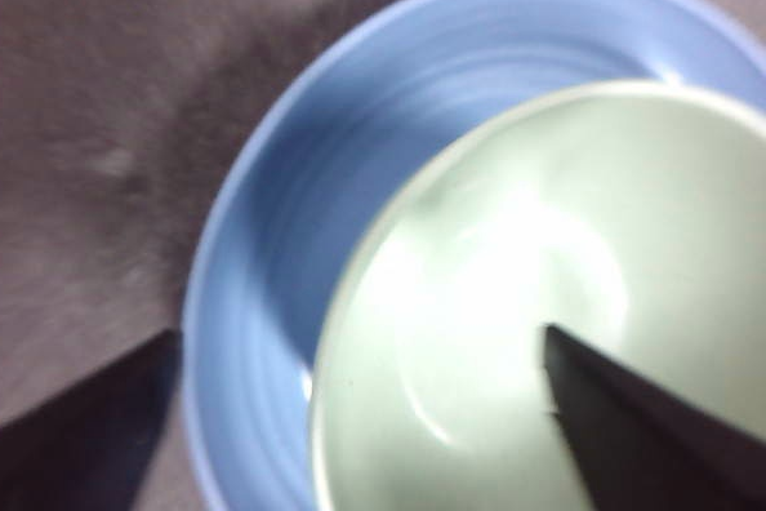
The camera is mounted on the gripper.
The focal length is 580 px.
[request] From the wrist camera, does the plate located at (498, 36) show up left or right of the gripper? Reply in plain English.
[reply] I'm going with right.
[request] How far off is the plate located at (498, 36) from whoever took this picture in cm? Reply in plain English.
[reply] The camera is 16.3 centimetres from the plate located at (498, 36).
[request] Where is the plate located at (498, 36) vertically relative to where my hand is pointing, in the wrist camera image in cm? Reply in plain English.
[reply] 5.7 centimetres up in the tool frame.
